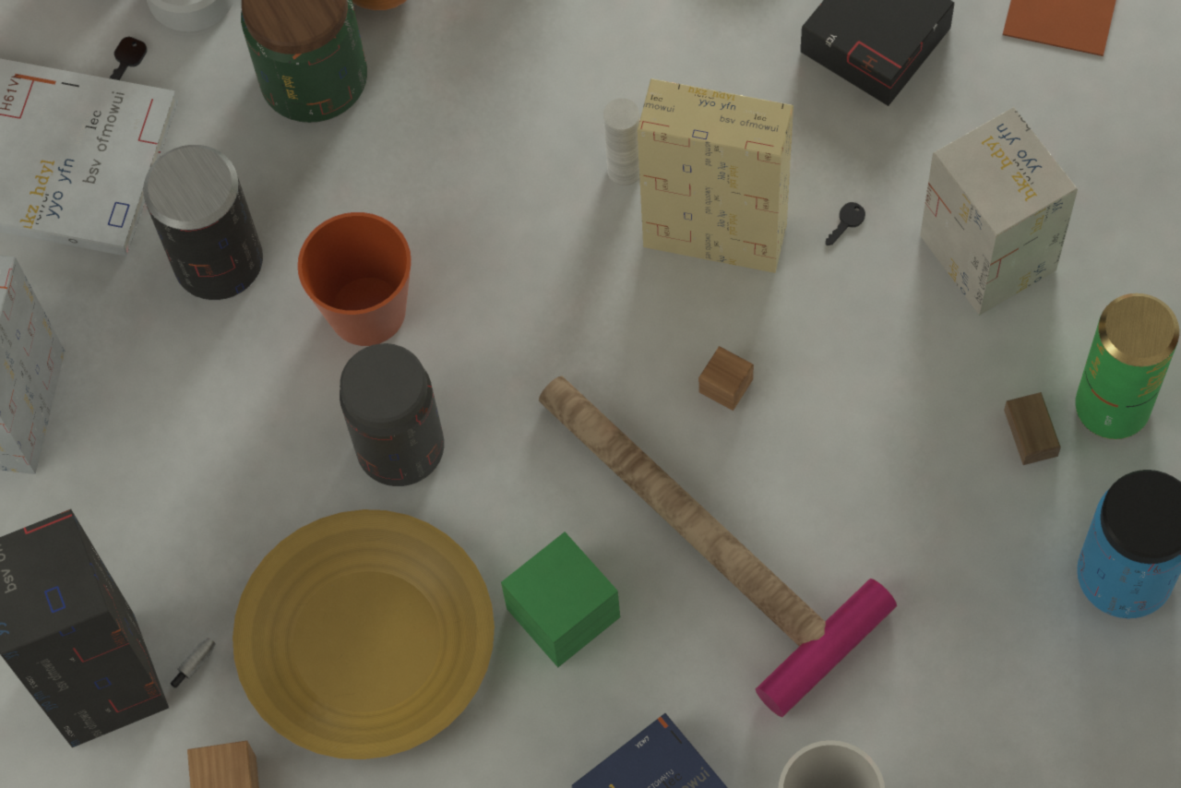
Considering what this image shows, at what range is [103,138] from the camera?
2.024 metres

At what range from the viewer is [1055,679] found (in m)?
1.844

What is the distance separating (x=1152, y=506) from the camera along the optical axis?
1.763 meters

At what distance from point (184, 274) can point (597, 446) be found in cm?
32.2

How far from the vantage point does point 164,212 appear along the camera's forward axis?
6.153ft

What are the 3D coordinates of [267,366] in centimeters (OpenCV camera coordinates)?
(-23.2, -2.0, 196.0)

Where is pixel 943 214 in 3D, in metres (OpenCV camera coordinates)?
(0.247, -0.125, 1.911)

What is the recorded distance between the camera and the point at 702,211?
1.911 m

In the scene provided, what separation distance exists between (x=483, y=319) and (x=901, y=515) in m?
0.332

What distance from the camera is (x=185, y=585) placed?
6.222 ft

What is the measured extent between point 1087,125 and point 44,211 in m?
0.768

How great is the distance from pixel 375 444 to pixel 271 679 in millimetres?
175

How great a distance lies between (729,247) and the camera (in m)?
1.953

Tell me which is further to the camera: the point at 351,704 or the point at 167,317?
the point at 167,317

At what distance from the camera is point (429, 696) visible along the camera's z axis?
6.064ft

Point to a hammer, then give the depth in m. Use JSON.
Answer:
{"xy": [730, 556], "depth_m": 1.862}

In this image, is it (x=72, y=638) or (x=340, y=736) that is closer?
(x=72, y=638)

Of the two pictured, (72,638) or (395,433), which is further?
(395,433)
